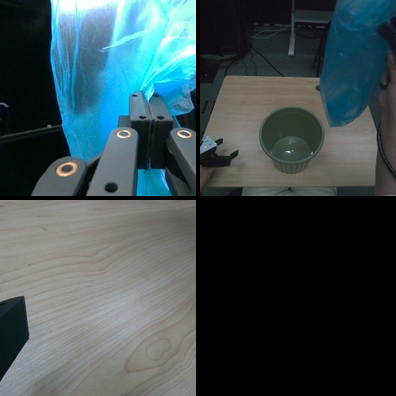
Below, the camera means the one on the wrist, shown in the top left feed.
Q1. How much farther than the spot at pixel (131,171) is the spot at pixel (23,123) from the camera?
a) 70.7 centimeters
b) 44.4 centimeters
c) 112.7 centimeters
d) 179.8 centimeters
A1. c) 112.7 centimeters

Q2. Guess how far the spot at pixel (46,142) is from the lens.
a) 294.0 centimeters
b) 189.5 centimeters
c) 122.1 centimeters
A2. c) 122.1 centimeters

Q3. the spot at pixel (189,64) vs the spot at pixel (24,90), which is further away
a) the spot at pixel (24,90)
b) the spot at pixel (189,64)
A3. a) the spot at pixel (24,90)

